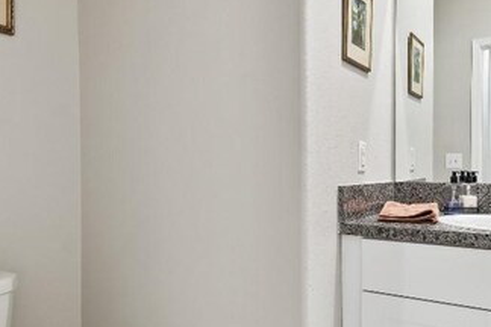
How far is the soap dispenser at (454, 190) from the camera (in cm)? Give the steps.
Endpoints: (452, 171), (454, 213)
Real span ≈ 16.2 cm
Span in pixels = √((454 - 452)² + (213 - 171)²) = 42 px
Focal length ≈ 470 px
Distance from the camera = focal length · real span / span in pixels = 470 · 16.2 / 42 = 181.3 cm
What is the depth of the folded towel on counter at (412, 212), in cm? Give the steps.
Endpoints: (379, 211), (439, 213)
Real span ≈ 19.4 cm
Span in pixels = √((439 - 379)² + (213 - 211)²) = 60 px
Distance from the camera = focal length · real span / span in pixels = 470 · 19.4 / 60 = 152.0 cm
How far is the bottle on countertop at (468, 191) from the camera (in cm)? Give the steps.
Endpoints: (467, 171), (468, 212)
Real span ≈ 16.0 cm
Span in pixels = √((468 - 467)² + (212 - 171)²) = 41 px
Distance from the camera = focal length · real span / span in pixels = 470 · 16.0 / 41 = 183.4 cm
